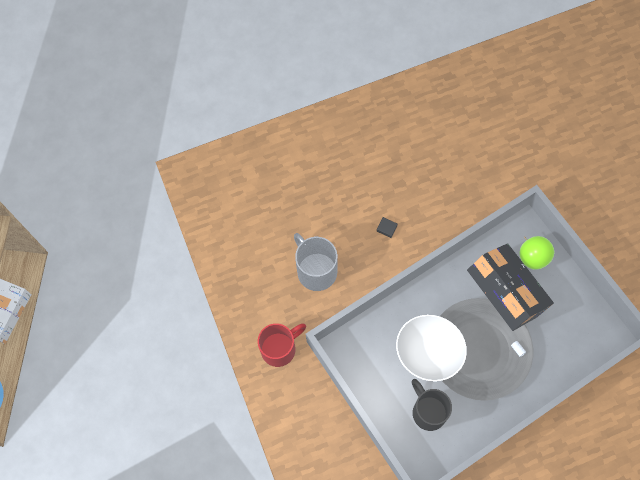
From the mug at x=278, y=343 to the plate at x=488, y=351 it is 0.4 m.
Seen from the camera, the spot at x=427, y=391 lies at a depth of 1.8 m.
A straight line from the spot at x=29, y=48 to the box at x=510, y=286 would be 1.8 m long.
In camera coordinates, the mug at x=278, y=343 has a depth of 1.9 m.
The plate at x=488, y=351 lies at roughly 1.9 m from the camera.
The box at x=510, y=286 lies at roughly 1.9 m from the camera.
